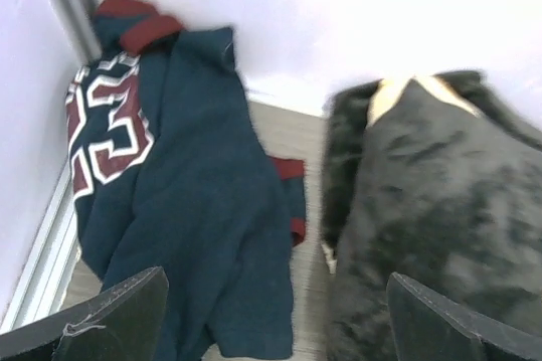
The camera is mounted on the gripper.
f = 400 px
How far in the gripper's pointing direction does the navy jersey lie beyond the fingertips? 14.5 cm
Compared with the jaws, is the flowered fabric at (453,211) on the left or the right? right
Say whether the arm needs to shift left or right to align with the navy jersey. left
